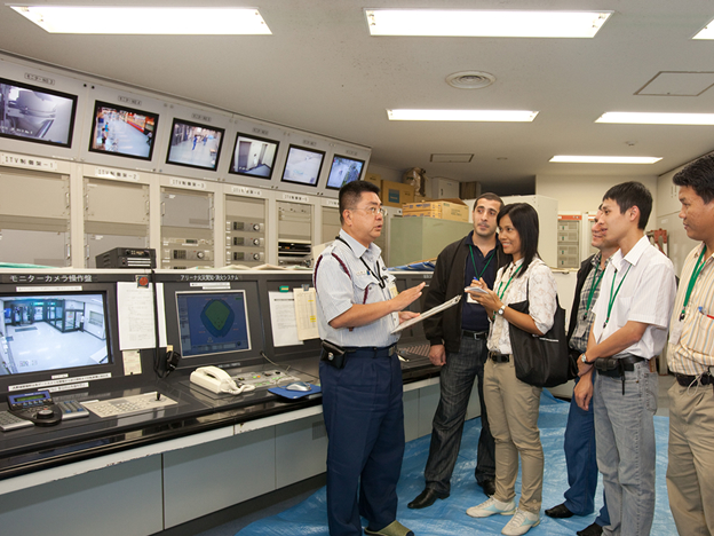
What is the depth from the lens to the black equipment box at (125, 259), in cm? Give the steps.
Edge pixels: (95, 257), (155, 257)
Physical size parallel to the image plane ≈ 27.2 cm
Apparent size = 155 - 95 = 60 px
Focal length ≈ 490 px
Distance = focal length * physical size / apparent size = 490 * 27.2 / 60 = 222.1 cm
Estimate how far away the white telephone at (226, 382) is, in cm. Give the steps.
Edge pixels: (198, 367), (250, 391)
Physical size parallel to the image plane ≈ 23.8 cm
Apparent size = sqrt((250 - 198)^2 + (391 - 367)^2) = 57 px
Distance = focal length * physical size / apparent size = 490 * 23.8 / 57 = 204.6 cm
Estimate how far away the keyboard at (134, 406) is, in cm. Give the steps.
Edge pixels: (89, 410), (171, 399)
Physical size parallel to the image plane ≈ 30.5 cm
Apparent size = sqrt((171 - 89)^2 + (410 - 399)^2) = 83 px
Distance = focal length * physical size / apparent size = 490 * 30.5 / 83 = 180.1 cm
